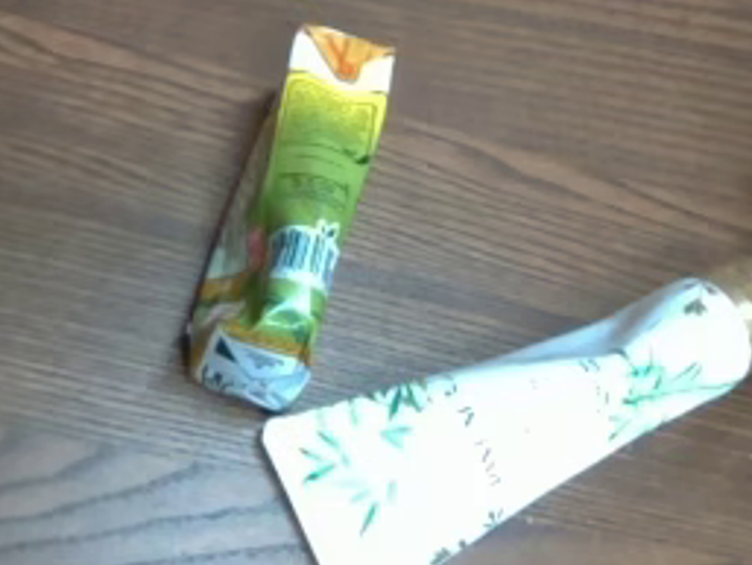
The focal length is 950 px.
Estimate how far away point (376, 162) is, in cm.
40.0
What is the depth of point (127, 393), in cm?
34.4
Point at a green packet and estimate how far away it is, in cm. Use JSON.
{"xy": [258, 311], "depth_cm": 31.2}
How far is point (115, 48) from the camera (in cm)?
38.3
